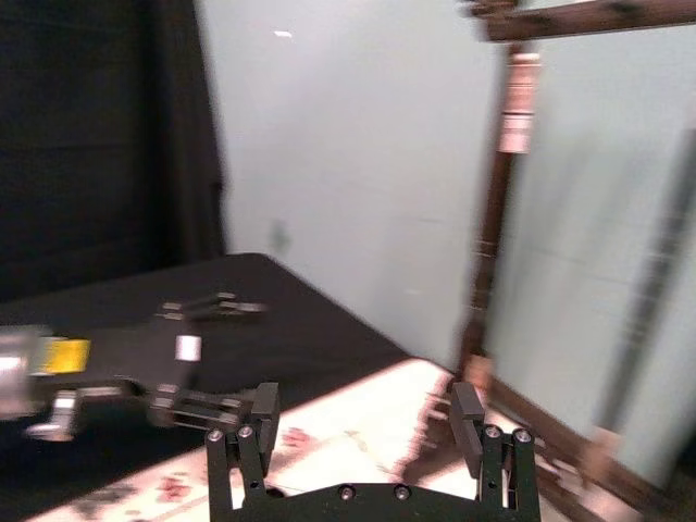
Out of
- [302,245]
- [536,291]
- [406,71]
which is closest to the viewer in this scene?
[536,291]

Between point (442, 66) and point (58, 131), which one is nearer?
point (442, 66)

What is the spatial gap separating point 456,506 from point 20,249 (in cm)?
96.1

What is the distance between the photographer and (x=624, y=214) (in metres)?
0.319

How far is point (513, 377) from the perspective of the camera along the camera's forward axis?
429 millimetres

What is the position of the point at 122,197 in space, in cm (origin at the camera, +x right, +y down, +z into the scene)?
(-46.9, -13.3, 87.8)

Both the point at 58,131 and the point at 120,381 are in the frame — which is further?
the point at 58,131

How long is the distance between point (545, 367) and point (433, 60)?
32.5cm

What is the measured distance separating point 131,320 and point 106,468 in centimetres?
25.4

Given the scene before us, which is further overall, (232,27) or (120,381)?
(232,27)

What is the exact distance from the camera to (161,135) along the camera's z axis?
874mm

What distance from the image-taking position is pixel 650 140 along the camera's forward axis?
0.296m

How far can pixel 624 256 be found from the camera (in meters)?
0.323

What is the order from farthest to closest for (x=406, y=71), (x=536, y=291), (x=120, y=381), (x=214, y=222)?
(x=214, y=222) → (x=406, y=71) → (x=536, y=291) → (x=120, y=381)

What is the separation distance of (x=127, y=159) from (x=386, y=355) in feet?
2.254

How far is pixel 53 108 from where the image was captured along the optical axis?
0.766 metres

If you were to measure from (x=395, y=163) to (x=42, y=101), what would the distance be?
66.7 cm

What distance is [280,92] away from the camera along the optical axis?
2.379 feet

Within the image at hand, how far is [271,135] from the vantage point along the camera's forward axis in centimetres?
78.8

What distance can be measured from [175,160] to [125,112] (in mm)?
126

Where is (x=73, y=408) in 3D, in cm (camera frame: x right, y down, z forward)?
(-18.1, 9.6, 27.7)

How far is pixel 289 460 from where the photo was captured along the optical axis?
1.225 feet

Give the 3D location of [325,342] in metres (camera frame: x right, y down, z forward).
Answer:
(-0.029, 0.099, 0.529)
